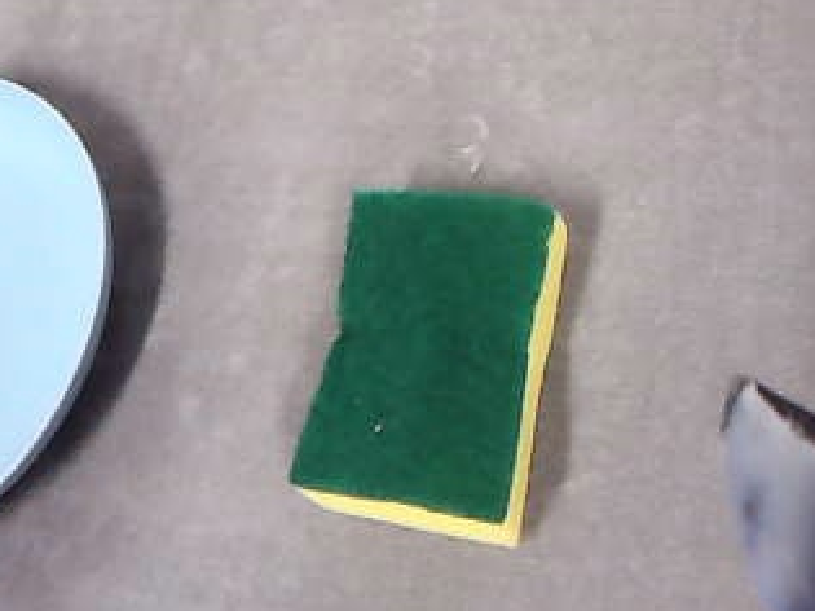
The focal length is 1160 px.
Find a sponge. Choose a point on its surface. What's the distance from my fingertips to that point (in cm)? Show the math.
Where the fingertips would meet: pixel (322, 405), depth ≈ 13.4 cm
Sponge: pixel (415, 441), depth ≈ 34.6 cm
Ahead = object depth - fingertip depth = 34.6 - 13.4 = 21.2 cm
Right of the fingertips ≈ 2.7 cm
Down from the fingertips ≈ 5.2 cm
Distance = √(ahead² + right² + down²) = √(21.2² + 2.7² + 5.2²) = 22.0 cm
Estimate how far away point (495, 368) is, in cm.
34.6
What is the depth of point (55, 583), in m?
0.410
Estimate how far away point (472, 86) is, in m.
0.423
